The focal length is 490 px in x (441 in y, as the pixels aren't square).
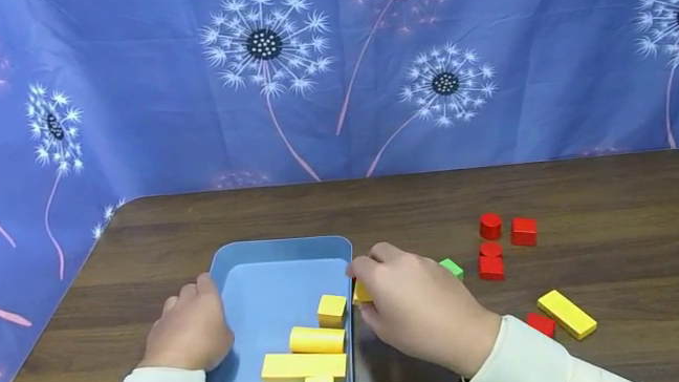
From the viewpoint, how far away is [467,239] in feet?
2.286

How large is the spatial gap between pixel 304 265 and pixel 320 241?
40 mm

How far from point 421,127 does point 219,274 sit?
397 mm

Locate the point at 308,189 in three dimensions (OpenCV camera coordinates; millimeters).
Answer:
(-54, -4, 860)

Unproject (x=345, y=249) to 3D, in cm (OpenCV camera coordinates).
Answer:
(0.8, 8.5, 66.0)

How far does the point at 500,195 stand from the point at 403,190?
0.159 m

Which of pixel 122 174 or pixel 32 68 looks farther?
pixel 122 174

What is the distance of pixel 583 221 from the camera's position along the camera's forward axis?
2.318 ft

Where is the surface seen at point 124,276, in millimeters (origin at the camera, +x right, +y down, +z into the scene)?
(-305, 132, 717)

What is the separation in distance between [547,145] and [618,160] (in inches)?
5.25

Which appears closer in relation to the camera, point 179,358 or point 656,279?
point 179,358

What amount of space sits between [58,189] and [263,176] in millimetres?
307

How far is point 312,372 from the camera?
1.725ft

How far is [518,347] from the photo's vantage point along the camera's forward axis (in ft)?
1.244

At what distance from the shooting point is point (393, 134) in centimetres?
79.7

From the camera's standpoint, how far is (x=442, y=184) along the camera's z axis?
82.8cm

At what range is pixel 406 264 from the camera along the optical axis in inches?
17.27

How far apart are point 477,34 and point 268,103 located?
1.084 feet

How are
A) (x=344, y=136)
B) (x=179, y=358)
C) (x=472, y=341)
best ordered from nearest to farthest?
(x=472, y=341), (x=179, y=358), (x=344, y=136)

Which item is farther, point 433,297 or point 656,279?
point 656,279

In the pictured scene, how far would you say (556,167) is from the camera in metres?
0.826

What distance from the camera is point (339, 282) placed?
636 mm

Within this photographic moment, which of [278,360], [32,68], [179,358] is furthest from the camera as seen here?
[32,68]
